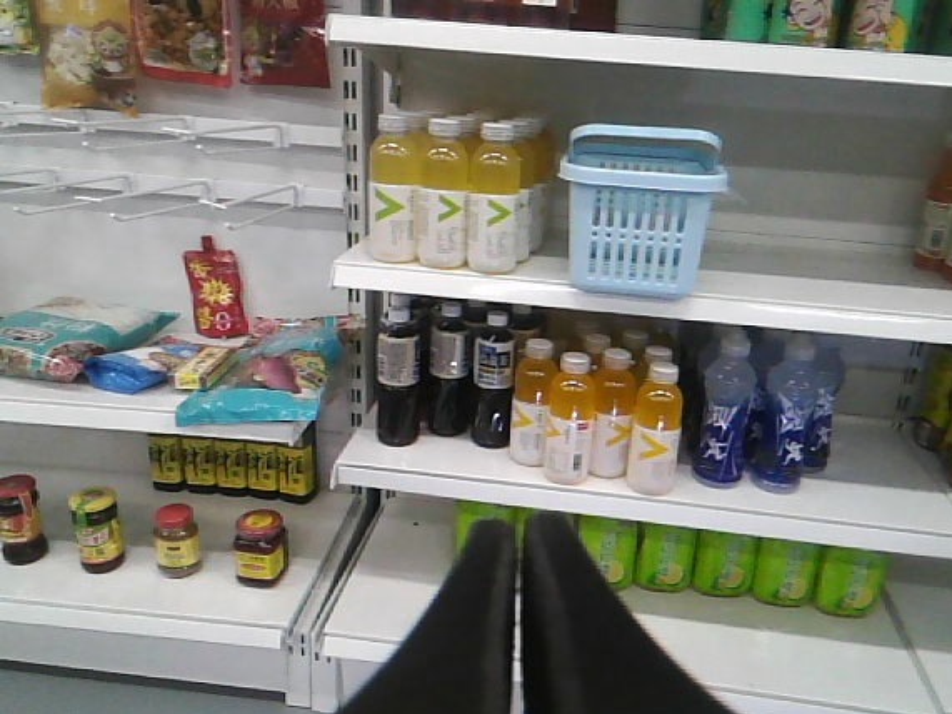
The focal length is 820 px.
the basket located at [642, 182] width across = 0.161 m
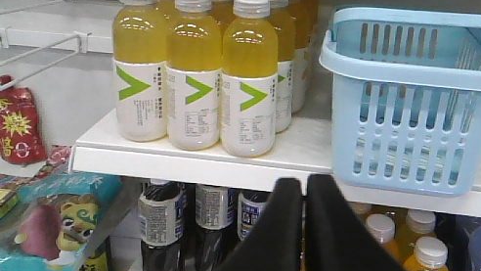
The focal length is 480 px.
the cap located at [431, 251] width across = 0.041 m
